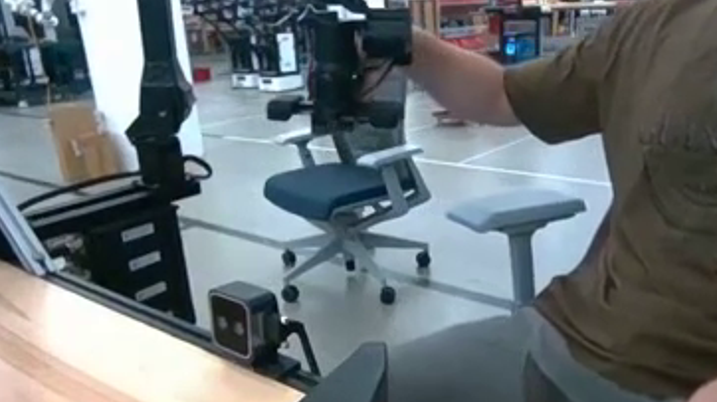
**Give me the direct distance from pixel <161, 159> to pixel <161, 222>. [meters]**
The distance is about 0.087 meters.

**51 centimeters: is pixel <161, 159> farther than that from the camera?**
Yes.

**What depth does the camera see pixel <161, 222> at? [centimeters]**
Maybe 89.8 centimeters.

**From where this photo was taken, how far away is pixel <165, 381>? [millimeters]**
I'd say 450 millimeters.

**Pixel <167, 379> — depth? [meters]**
I'd say 0.450 meters.

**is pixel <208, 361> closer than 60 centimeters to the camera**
Yes.

